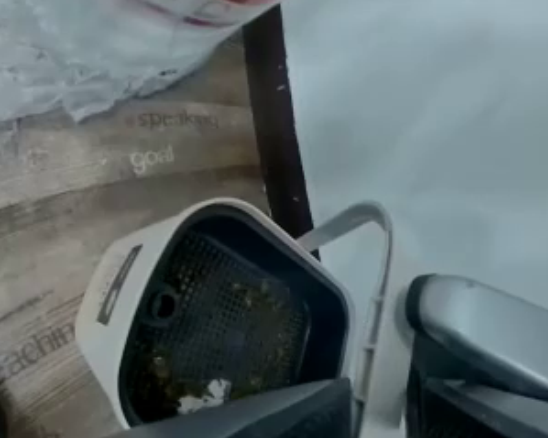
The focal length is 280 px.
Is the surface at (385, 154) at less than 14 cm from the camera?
nope
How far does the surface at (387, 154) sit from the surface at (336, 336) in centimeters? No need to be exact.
24 cm
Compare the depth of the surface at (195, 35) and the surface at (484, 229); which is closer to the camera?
the surface at (195, 35)
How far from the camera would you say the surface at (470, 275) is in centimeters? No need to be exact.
29 cm
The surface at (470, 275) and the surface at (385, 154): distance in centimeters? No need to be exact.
20 cm
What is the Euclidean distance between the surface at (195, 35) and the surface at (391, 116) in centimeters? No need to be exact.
24 cm
